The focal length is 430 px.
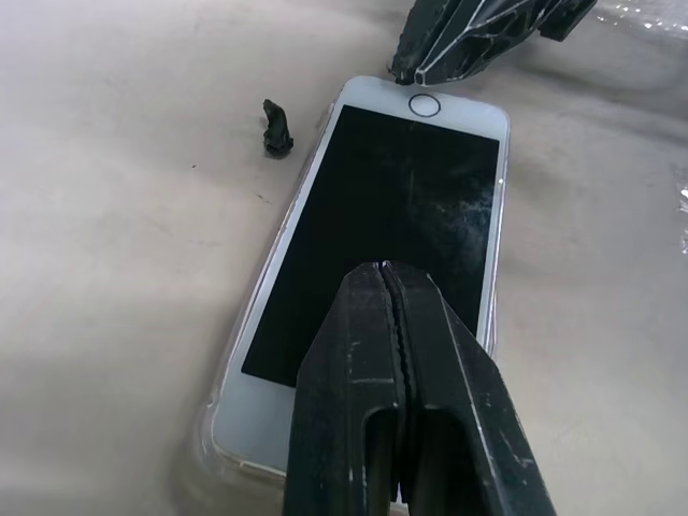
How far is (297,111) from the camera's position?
0.451 feet

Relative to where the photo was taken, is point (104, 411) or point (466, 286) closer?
point (104, 411)

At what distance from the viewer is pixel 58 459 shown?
0.08m

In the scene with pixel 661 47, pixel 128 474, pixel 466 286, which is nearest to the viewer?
pixel 128 474

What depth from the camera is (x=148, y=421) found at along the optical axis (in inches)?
3.39

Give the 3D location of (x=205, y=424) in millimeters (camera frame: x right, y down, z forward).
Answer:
(-28, 34, 87)

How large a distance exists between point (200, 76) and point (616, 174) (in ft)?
0.46

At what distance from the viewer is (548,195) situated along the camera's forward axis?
0.13 metres

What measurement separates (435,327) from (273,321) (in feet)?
0.14

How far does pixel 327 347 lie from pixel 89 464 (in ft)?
0.18

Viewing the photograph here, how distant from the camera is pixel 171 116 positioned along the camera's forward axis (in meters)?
0.13

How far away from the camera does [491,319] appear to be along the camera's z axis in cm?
10.5

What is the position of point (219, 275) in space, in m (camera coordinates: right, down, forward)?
(-0.031, 0.004, 0.105)

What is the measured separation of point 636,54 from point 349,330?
0.18m

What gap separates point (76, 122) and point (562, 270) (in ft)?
0.50

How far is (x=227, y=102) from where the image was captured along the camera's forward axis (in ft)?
0.45

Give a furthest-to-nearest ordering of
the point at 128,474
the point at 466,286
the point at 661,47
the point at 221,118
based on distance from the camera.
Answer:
1. the point at 661,47
2. the point at 221,118
3. the point at 466,286
4. the point at 128,474

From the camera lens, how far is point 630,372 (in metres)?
0.10

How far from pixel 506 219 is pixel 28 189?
135 mm

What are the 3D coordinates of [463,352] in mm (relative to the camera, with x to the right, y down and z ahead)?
(18, 14, 65)

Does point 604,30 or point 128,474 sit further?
point 604,30

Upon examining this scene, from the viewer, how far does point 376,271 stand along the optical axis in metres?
0.09
